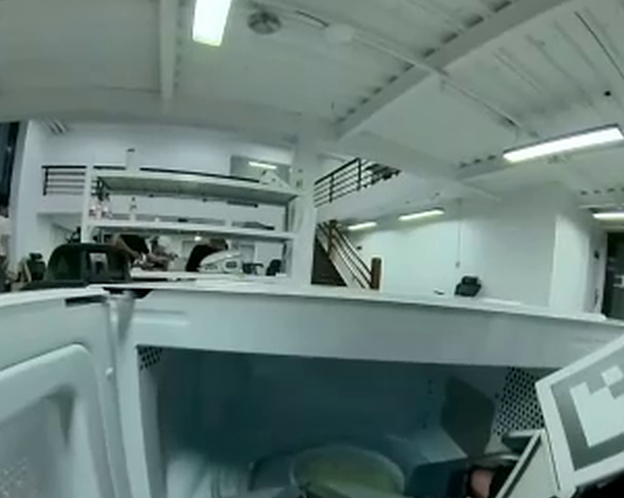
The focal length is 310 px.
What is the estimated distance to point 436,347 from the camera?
0.544ft

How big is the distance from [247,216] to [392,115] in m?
1.964

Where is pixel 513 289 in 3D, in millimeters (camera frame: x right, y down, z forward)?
(3098, 494, 4366)

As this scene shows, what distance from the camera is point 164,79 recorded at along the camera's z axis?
102.56 inches

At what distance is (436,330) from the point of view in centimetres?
16.6

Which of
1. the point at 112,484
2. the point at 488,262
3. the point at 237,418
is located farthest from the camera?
the point at 488,262

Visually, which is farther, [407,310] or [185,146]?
[185,146]

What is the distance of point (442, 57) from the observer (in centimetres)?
232.4

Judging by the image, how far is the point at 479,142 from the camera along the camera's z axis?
3.649 m

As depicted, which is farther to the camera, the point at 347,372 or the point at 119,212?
the point at 119,212

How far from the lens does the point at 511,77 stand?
2455 mm

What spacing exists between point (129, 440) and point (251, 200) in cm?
327.4

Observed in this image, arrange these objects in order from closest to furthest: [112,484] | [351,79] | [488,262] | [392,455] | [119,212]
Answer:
1. [112,484]
2. [392,455]
3. [119,212]
4. [351,79]
5. [488,262]

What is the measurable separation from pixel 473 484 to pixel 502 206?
540.0cm

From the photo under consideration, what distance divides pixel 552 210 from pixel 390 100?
3.041 metres

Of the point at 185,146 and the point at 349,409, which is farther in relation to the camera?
the point at 185,146

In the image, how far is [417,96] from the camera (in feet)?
9.751

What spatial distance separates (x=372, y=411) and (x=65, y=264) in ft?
3.658

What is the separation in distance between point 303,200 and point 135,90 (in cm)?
209.2

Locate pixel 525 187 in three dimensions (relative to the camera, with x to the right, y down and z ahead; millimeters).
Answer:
(3205, -1063, 4371)

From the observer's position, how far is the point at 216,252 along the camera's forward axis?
304.1 cm

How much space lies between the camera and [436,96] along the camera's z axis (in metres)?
2.928

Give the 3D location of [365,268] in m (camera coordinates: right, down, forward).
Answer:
(1.003, 0.350, 5.823)
